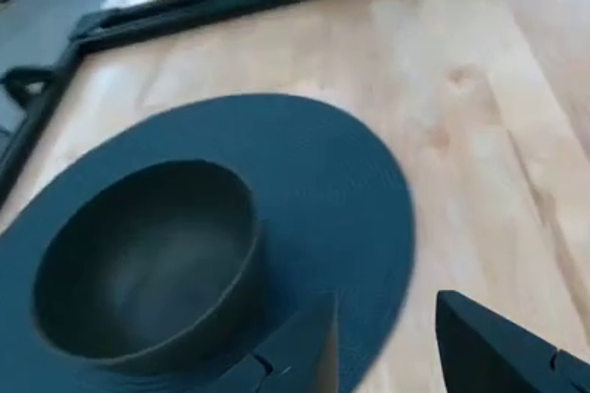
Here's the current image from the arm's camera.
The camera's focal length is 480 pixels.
The left/right displacement of the bowl at pixel (x=150, y=280) relative to the tool tip is 14.1 cm left.
Ignoring sideways offset, the bowl at pixel (x=150, y=280) is ahead of the fingertips along the tool axis by 19.8 cm.
